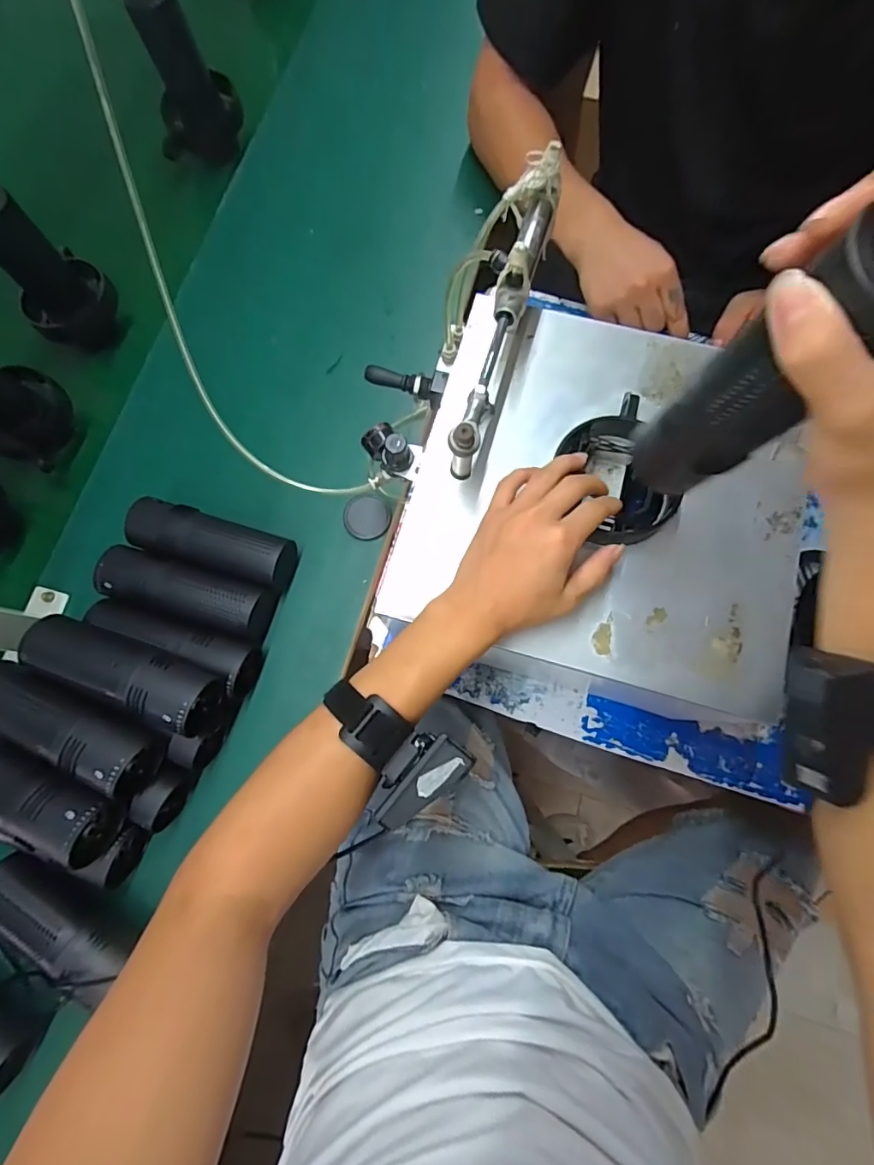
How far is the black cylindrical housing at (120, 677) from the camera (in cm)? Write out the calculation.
Edges: (27, 631), (220, 718)
Actual span ~ 18.9 cm
Apparent span = sqrt((220 - 27)**2 + (718 - 631)**2) = 212 px
Focal length ~ 500 px
Depth = focal length * actual span / apparent span = 500 * 18.9 / 212 = 44.6 cm
